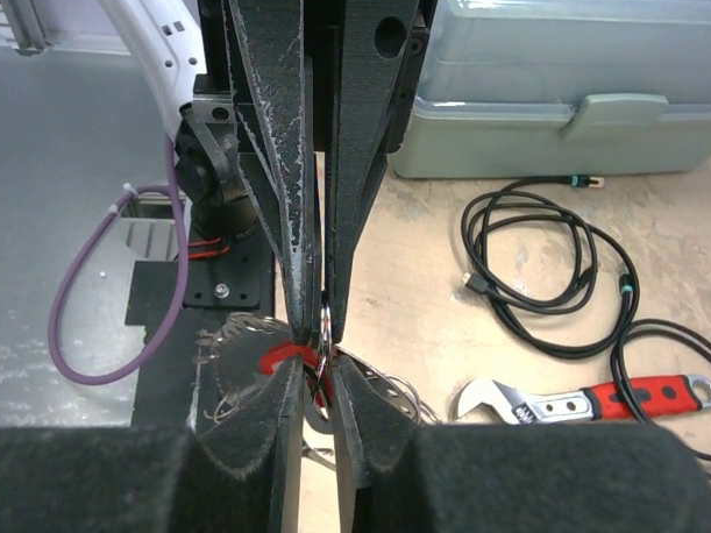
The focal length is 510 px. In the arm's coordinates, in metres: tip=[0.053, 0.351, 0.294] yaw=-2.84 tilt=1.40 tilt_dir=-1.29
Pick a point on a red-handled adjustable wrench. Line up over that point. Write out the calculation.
Red-handled adjustable wrench: pixel (666, 396)
Going straight down, the gripper lands at: (318, 349)
Gap right in the image: about 0.341 m
Gap up in the image: about 0.085 m (measured parallel to the ground, though from here the point appears below the landing spot)
Image right, in the arm's axes = (cos(yaw), sin(yaw)) = (cos(-2.84), sin(-2.84)) = (-0.955, -0.297)
Image up, in the arm's axes = (-sin(yaw), cos(yaw)) = (0.297, -0.955)
Move = gap right * image right + gap up * image up = 0.341 * (-0.955, -0.297) + 0.085 * (0.297, -0.955) = (-0.300, -0.182) m
New position = tip + move = (0.053, 0.351) + (-0.300, -0.182) = (-0.247, 0.169) m
Distance to move = sqrt((-0.300)^2 + (-0.182)^2) = 0.351 m
Lined up before moving (within 0.02 m)? 0.351 >= 0.02, so no
